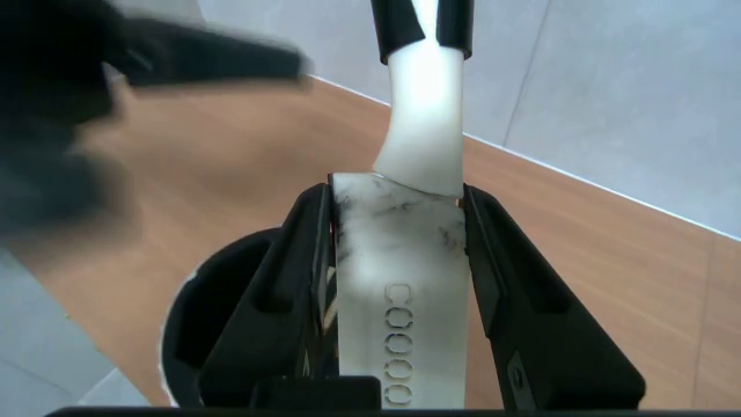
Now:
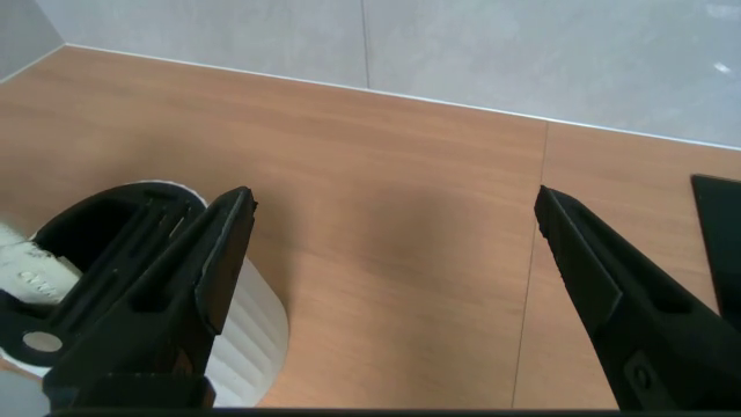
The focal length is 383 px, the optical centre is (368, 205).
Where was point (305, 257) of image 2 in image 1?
hidden
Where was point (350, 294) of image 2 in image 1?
[468, 388]
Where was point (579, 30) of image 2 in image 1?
out of view
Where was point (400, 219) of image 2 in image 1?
hidden
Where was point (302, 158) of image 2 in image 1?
hidden
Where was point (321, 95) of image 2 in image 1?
hidden
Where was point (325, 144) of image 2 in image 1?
hidden
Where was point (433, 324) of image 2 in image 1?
out of view
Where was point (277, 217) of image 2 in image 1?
hidden
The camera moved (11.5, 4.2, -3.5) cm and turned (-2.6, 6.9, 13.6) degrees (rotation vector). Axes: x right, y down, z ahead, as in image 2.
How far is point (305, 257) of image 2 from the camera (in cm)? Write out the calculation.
Same point in image 1: hidden, so can't triangulate
Depth ≈ 47.7 cm
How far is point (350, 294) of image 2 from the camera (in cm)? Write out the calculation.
Same point in image 1: (468, 388)
Lens distortion: small
Corrected for the turn = (468, 388) rotated by (2.6, -6.9, -13.6) degrees = (455, 341)
Disparity in x = 455 - 350 = 105 px
Pixels from centre = 455 - 368 = 87 px
Depth = (focal length · move right - pixels from centre · move ahead) / disparity = (383 · 11.5 - 87 · (-3.5)) / 105 = (4404.5 - (-304.5)) / 105 = 4709 / 105 = 44.8 cm
